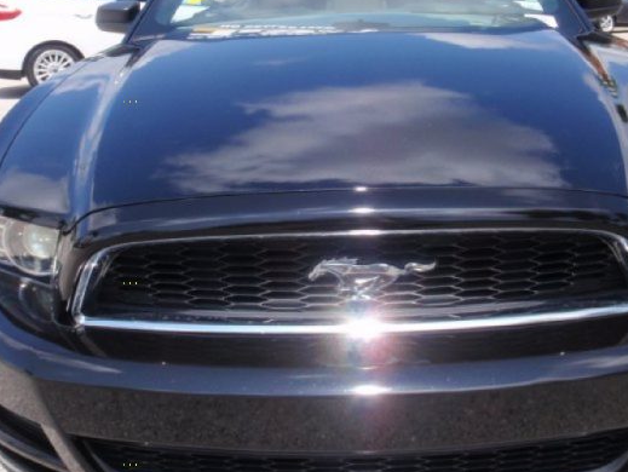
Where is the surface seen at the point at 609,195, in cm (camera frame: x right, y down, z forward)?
(61, -8, 177)

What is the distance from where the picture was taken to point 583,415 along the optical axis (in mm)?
1674

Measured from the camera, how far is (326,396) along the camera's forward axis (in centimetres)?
165

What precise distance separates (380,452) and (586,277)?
554mm

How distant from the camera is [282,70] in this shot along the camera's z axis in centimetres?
239

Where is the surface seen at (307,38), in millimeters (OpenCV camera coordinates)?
(-19, -625, 2740)

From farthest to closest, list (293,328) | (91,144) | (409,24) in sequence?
(409,24), (91,144), (293,328)

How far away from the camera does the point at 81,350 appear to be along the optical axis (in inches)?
69.5

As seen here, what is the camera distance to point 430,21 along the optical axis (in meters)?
3.00

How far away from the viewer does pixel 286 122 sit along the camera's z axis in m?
2.08

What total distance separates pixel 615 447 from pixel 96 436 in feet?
3.48

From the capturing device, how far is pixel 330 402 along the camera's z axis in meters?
1.65

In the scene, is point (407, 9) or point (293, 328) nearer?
point (293, 328)

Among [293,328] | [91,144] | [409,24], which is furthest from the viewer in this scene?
[409,24]

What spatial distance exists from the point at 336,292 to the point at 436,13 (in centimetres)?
173

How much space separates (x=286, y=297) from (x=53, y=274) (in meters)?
0.50

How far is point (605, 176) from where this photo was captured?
182cm

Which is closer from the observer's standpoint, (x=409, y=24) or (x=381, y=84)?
(x=381, y=84)

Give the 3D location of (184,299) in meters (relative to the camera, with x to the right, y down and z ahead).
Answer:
(-0.27, 0.13, 1.81)

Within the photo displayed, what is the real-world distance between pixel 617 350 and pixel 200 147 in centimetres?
101

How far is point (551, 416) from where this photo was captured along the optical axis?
5.47ft

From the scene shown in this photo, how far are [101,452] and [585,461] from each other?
39.5 inches

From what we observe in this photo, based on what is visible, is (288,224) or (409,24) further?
(409,24)
